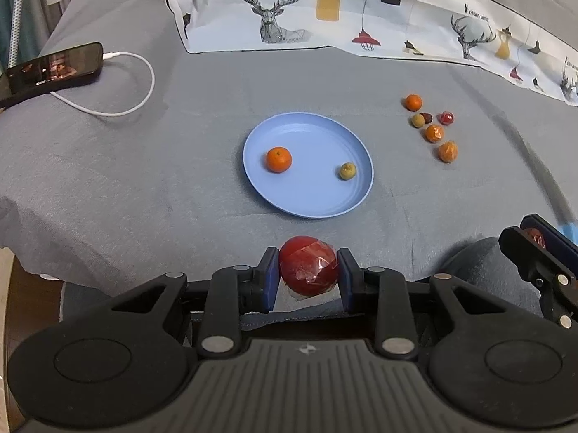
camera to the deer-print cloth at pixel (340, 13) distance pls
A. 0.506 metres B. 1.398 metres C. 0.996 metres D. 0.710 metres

D. 0.710 metres

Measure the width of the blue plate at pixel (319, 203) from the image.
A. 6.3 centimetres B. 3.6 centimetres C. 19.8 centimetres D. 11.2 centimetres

C. 19.8 centimetres

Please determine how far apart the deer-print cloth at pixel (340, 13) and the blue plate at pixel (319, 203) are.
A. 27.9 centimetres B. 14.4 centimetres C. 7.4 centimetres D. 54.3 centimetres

D. 54.3 centimetres

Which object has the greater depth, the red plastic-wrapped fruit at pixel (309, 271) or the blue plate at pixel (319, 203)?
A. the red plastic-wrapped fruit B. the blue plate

B. the blue plate

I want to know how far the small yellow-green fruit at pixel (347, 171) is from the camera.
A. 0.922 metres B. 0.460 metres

B. 0.460 metres

